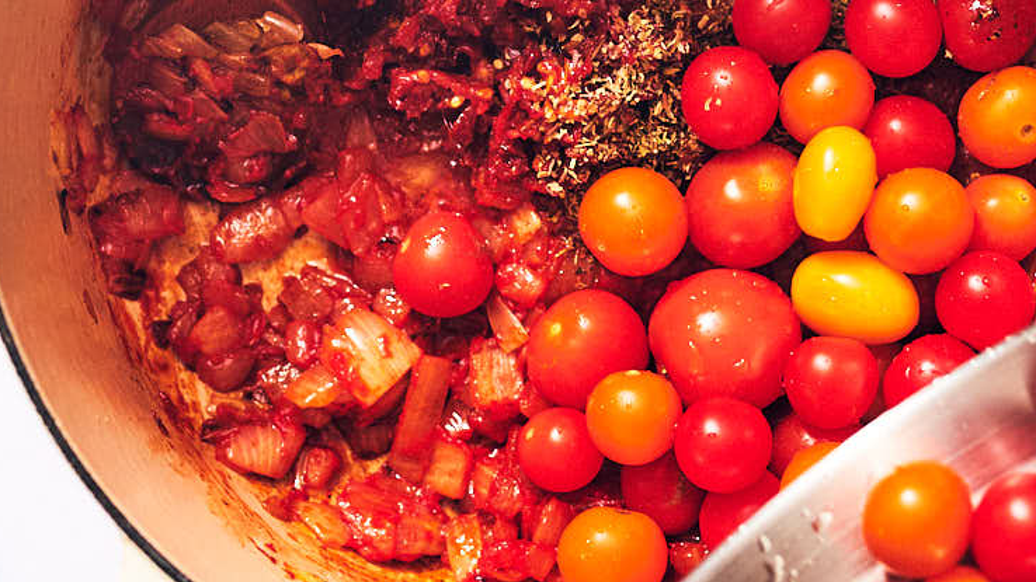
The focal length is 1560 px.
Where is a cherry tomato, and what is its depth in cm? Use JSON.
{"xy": [725, 335], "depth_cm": 35.7}
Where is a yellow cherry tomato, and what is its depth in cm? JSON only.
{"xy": [854, 296], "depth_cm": 35.6}
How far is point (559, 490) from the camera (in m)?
0.367
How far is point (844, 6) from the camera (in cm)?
37.4
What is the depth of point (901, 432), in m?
0.288
